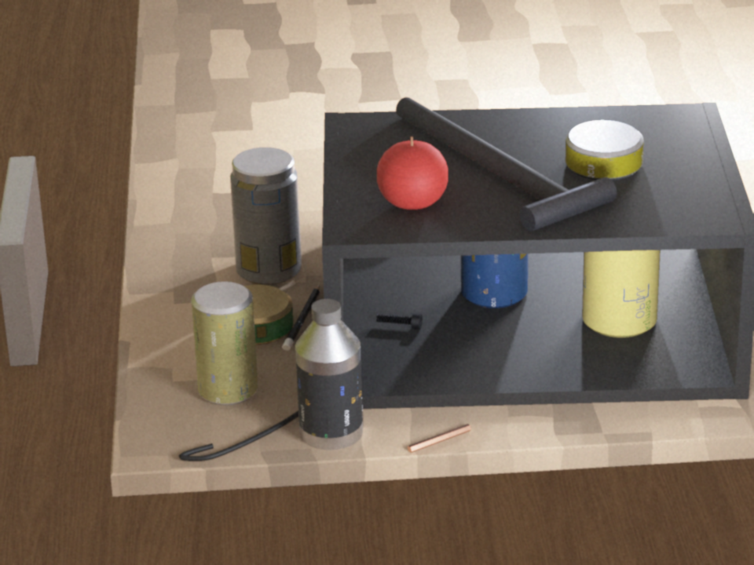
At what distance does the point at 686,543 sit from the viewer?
12.073 feet

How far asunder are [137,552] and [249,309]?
1417 millimetres

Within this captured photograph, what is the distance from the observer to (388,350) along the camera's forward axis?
247.0cm

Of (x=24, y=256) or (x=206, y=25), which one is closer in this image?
(x=206, y=25)

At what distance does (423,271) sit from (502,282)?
0.436 feet

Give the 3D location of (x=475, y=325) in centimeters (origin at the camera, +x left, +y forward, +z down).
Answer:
(-11.2, 251.2, 4.9)

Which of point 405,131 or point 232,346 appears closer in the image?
point 232,346

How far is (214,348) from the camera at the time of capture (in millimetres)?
2370

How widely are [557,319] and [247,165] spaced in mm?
403

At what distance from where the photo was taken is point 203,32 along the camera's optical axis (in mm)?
3285

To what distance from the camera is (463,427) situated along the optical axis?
7.706 ft

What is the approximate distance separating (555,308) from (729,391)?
246mm

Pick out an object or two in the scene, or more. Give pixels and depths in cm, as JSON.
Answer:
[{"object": "jar", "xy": [265, 216], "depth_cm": 258.0}, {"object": "pencil", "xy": [301, 319], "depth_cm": 254.6}]

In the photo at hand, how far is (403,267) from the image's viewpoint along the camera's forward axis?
8.627 feet

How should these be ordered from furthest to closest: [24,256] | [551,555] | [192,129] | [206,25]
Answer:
1. [24,256]
2. [551,555]
3. [206,25]
4. [192,129]

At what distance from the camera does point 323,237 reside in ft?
7.575

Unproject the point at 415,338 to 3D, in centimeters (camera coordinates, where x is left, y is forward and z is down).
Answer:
(-4.3, 249.0, 6.3)

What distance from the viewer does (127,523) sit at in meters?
3.764
